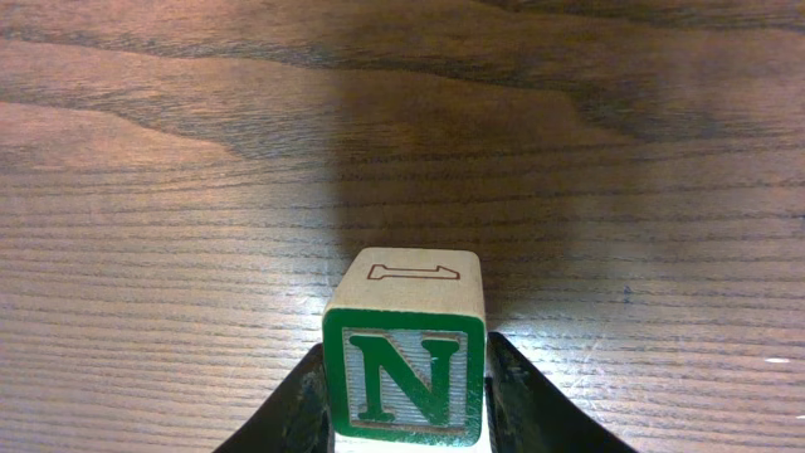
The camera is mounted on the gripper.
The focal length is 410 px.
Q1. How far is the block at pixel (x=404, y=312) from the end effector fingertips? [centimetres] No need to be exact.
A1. 3

